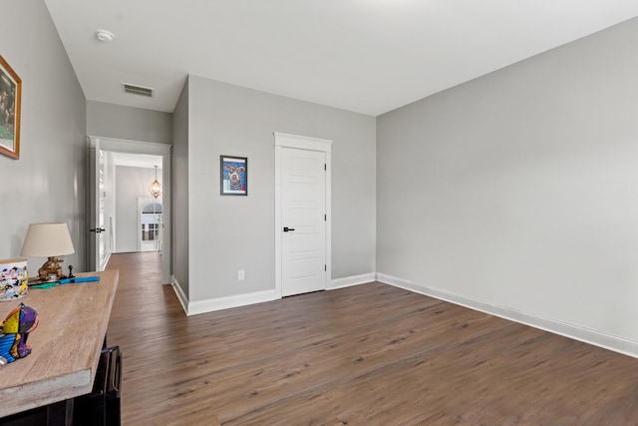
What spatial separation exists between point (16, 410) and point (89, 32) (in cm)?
312

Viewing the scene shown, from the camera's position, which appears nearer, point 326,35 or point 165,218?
point 326,35

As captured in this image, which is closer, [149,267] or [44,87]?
[44,87]

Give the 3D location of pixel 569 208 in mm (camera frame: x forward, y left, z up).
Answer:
(2871, -2321, 46)

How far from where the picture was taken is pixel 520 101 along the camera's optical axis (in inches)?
126

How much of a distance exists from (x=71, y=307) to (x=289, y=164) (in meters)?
3.19

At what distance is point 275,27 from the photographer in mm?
2635

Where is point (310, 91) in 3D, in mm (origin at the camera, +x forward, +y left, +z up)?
(4000, 109, 1569)

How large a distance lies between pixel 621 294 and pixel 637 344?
0.39 metres

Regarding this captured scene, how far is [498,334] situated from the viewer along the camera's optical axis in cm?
295

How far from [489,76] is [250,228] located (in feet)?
10.8

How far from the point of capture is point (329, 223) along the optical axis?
4.57m

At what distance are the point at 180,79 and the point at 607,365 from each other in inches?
191

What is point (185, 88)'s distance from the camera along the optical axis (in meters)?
3.66

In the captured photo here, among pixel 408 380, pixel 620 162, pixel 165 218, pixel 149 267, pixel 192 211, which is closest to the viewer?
pixel 408 380

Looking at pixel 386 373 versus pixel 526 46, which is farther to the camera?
pixel 526 46

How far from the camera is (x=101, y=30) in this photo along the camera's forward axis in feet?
8.68

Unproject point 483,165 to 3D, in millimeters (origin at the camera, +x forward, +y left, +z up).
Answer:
(3559, -1893, 549)

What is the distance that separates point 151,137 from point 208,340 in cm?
334

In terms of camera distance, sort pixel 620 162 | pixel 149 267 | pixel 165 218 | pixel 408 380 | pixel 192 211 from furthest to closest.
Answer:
pixel 149 267 → pixel 165 218 → pixel 192 211 → pixel 620 162 → pixel 408 380

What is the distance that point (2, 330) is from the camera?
2.75ft

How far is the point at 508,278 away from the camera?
3.33 metres

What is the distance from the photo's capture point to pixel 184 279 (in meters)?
3.80
